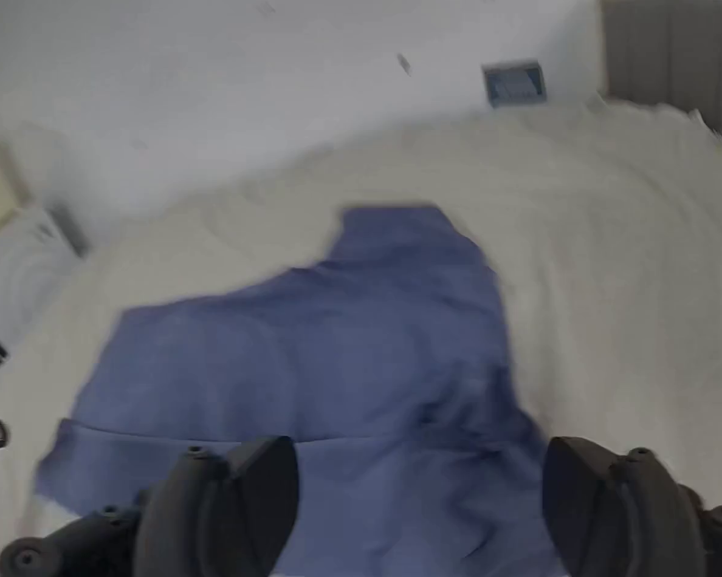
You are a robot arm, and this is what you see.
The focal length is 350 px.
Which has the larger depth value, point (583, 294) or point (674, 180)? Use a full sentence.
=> Ranking point (583, 294) and point (674, 180) by depth, the farther comes out as point (674, 180).
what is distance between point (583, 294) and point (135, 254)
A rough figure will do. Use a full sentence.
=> The vector from point (583, 294) to point (135, 254) has a length of 1.08 m.
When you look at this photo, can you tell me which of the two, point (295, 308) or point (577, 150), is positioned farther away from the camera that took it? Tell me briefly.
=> For point (295, 308) versus point (577, 150), the deeper object is point (577, 150).
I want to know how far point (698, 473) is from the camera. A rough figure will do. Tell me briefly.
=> The picture puts point (698, 473) at a depth of 0.13 m.
